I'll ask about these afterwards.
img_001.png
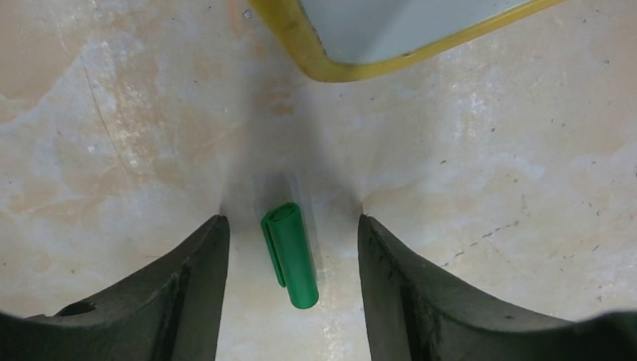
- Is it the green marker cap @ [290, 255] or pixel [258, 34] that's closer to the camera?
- Pixel [258, 34]
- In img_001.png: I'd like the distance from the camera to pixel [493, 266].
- About 16.9 centimetres
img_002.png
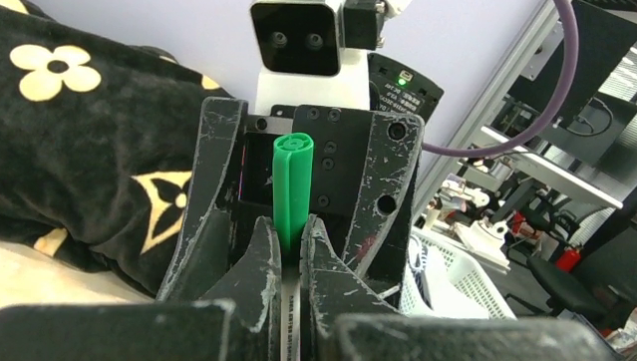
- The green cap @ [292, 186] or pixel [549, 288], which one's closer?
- The green cap @ [292, 186]
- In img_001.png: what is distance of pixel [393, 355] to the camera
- About 9.5 centimetres
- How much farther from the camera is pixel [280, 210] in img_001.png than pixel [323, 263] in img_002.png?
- 4.1 centimetres
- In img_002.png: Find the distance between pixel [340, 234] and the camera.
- About 20.2 centimetres
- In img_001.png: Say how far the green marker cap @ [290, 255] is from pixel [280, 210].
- About 1.6 centimetres
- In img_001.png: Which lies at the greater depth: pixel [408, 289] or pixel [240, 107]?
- Pixel [240, 107]
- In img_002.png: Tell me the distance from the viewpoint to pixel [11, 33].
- About 53.5 centimetres
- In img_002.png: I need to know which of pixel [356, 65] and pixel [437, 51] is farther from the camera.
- Pixel [437, 51]
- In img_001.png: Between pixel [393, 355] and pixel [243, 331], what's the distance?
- About 9.9 centimetres
